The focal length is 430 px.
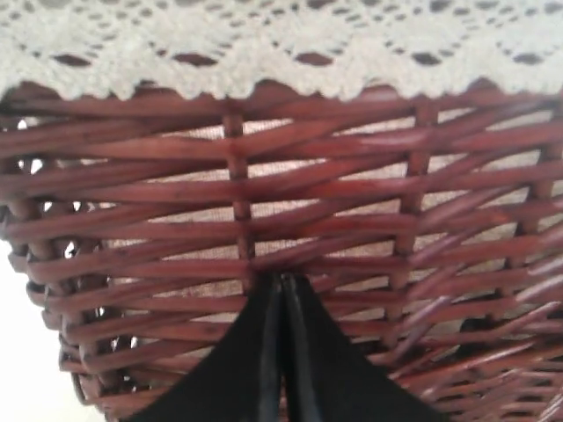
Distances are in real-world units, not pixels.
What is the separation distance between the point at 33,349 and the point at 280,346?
38.5cm

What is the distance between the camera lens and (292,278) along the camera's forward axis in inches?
4.39

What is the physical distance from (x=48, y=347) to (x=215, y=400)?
0.400 metres

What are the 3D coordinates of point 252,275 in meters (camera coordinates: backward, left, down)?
(-0.131, 0.008, 0.026)

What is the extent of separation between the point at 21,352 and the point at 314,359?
0.409 m

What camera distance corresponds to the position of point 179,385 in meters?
0.068

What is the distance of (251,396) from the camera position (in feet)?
0.210

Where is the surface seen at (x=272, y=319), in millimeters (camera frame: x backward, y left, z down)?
(-91, 2, 27)

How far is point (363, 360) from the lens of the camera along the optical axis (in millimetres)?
77

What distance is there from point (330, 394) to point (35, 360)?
40.6 cm

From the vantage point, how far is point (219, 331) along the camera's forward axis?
0.149 meters

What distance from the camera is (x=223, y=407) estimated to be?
6.1cm

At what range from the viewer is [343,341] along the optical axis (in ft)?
0.271

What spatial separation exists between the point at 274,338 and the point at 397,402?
0.103 feet

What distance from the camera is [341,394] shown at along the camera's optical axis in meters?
0.065

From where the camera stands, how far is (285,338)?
0.325 feet

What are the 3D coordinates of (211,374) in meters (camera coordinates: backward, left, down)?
(-0.071, 0.011, 0.030)
